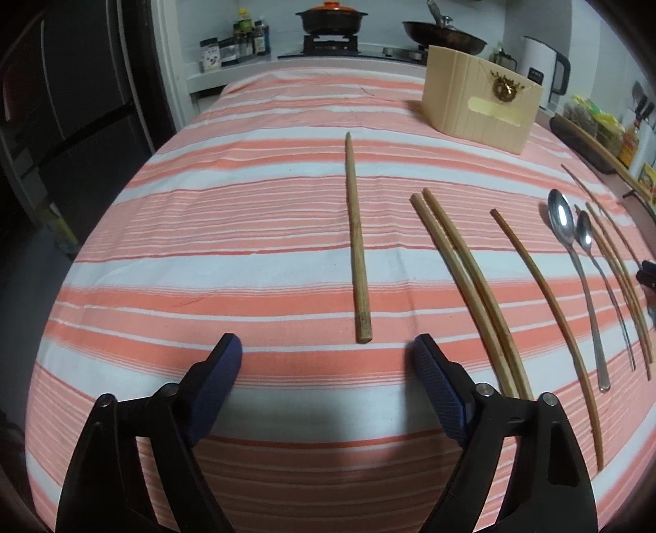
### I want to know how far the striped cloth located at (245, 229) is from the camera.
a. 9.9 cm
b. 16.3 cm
b

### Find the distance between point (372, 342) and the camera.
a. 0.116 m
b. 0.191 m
a

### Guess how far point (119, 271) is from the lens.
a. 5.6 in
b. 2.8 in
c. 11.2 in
a

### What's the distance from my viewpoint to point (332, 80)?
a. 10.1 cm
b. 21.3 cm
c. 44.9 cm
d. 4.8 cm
c

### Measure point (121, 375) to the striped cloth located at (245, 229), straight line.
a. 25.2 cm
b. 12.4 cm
b

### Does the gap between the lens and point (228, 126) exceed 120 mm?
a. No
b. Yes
b

